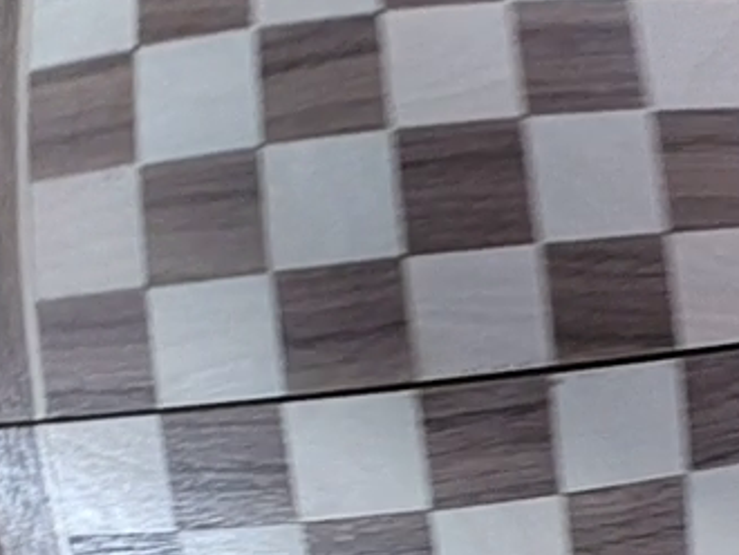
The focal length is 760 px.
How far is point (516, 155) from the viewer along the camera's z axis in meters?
0.17

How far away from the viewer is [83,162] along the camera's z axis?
178mm

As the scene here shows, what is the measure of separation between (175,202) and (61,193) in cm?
3.1

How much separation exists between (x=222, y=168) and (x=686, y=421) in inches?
4.87

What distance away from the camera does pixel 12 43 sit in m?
0.18

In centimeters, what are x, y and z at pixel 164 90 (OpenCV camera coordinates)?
(-5.0, -4.5, 17.8)

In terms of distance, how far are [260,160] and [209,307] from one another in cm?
3.6

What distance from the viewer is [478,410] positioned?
168mm

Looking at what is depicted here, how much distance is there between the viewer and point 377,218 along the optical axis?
0.17 metres

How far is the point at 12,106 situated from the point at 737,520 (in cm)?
21.0

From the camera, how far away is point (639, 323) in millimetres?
166

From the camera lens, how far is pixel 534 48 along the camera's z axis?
172mm

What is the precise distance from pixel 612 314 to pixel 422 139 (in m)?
0.06

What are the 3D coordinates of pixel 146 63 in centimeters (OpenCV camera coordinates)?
(-5.6, -5.3, 17.9)

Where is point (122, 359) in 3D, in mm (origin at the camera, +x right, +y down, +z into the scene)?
(-59, 19, 175)

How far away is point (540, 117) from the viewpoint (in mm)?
171

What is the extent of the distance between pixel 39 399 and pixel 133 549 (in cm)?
4.3

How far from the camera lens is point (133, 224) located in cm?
17.7
